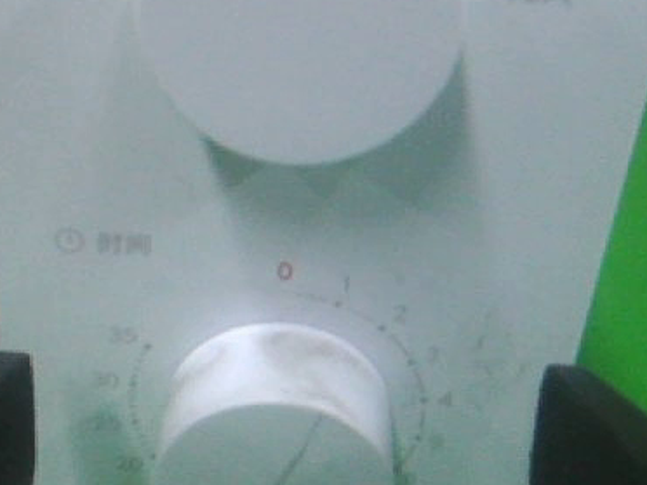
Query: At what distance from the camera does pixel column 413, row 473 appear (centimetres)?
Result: 15.6 cm, roughly.
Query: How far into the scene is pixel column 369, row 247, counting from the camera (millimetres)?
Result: About 129 mm.
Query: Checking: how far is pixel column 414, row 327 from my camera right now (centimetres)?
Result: About 13.8 cm.
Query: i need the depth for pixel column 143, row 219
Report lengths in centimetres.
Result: 12.4 cm or so.
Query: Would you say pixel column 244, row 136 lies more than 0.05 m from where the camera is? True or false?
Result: true
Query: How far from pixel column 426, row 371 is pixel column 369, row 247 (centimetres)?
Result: Roughly 2.6 cm.
